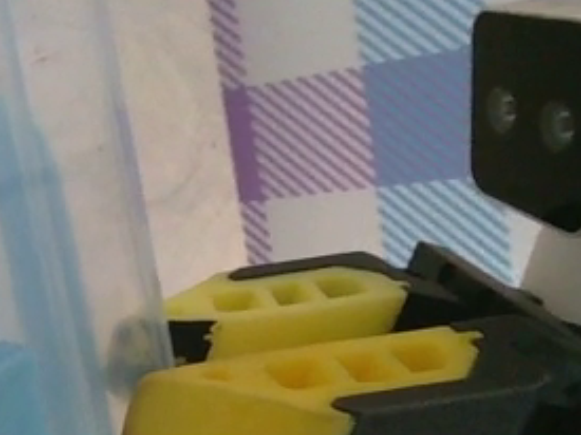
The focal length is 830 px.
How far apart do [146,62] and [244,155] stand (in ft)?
0.624

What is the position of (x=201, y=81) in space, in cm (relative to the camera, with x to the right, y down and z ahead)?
(-5.8, -8.7, 53.9)

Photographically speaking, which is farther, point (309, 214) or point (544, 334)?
point (309, 214)

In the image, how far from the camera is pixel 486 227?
60.5cm

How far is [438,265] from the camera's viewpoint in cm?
20.3

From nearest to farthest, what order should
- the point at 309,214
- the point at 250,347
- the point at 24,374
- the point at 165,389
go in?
the point at 24,374, the point at 165,389, the point at 250,347, the point at 309,214

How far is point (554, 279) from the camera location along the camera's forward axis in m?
0.200

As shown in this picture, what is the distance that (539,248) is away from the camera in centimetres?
20.4

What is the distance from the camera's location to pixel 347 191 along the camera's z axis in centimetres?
63.3

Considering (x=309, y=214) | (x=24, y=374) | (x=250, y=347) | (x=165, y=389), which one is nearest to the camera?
(x=24, y=374)

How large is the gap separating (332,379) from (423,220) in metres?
0.481

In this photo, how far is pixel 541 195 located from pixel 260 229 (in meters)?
0.493

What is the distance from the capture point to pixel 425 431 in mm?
139

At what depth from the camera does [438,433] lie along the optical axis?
0.458 feet

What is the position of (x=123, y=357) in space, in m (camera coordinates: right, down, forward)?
(-0.032, 0.027, 0.155)

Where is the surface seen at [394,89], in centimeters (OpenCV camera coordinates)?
(7.1, -8.9, 61.1)

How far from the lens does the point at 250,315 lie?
0.170 metres

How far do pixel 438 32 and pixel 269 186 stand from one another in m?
0.165

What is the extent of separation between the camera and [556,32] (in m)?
0.165

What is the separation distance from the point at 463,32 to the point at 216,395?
492 millimetres

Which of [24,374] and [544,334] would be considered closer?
[24,374]

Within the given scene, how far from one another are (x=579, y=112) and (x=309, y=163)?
0.480 metres
